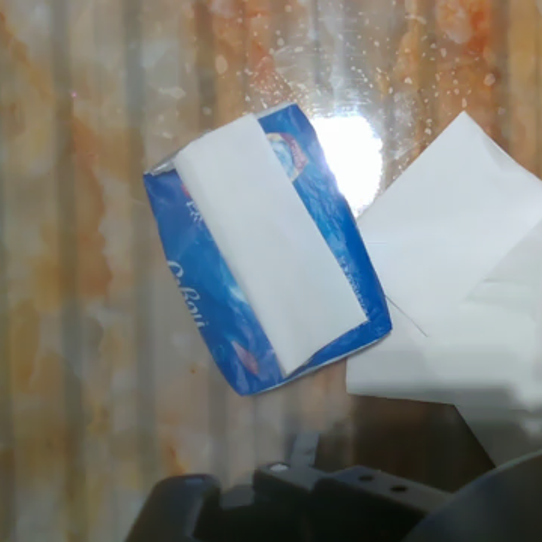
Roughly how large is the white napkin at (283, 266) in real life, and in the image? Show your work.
Actual span ≈ 13.0 cm
Endpoints: (213, 132), (324, 344)
Apparent span = √((324 - 213)² + (344 - 132)²) = 239 px
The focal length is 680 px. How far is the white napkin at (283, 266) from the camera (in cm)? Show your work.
Depth = focal length · actual span / apparent span = 680 · 13.0 / 239 = 37.0 cm
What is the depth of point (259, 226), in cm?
37.3
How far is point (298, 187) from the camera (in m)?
0.381
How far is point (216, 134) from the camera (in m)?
0.371
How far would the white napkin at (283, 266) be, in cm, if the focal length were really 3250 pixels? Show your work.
Depth = focal length · actual span / apparent span = 3250 · 13.0 / 239 = 176.8 cm
